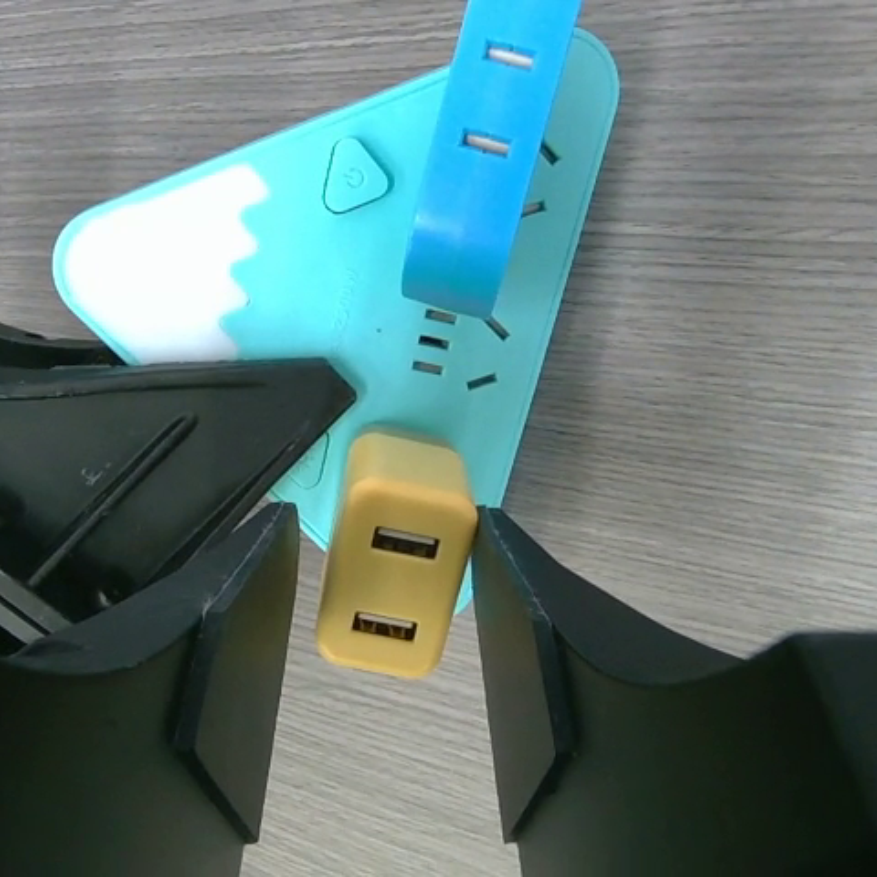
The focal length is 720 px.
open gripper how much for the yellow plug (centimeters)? 2.6 cm
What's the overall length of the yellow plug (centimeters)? 4.8 cm
